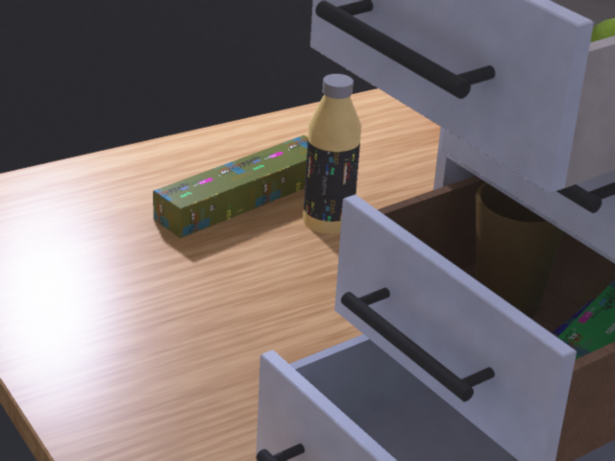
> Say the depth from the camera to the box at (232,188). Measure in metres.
approximately 1.42 m
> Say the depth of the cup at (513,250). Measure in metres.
approximately 1.03 m
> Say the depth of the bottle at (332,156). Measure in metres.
approximately 1.37 m
